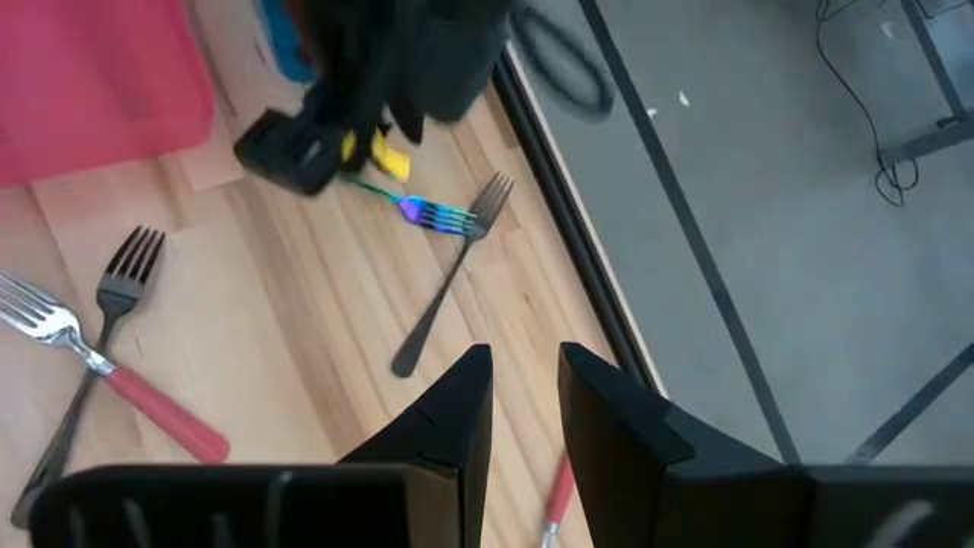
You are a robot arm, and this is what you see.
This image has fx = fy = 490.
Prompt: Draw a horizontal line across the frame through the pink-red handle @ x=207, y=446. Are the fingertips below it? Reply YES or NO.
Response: NO

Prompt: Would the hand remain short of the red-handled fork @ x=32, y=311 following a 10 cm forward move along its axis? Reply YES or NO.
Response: YES

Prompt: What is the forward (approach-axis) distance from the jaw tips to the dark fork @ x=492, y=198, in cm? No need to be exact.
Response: roughly 37 cm

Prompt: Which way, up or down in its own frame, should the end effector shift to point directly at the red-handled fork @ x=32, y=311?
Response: down

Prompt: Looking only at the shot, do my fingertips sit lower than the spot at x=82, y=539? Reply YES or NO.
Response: NO

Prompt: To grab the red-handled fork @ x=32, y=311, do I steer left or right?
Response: left

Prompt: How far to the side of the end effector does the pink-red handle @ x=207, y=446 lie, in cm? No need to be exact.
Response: left by 21 cm

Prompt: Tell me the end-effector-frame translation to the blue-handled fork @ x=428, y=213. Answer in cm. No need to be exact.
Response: left by 6 cm, then down by 5 cm, then forward by 34 cm

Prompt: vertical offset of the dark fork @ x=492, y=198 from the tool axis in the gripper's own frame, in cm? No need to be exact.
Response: down by 4 cm

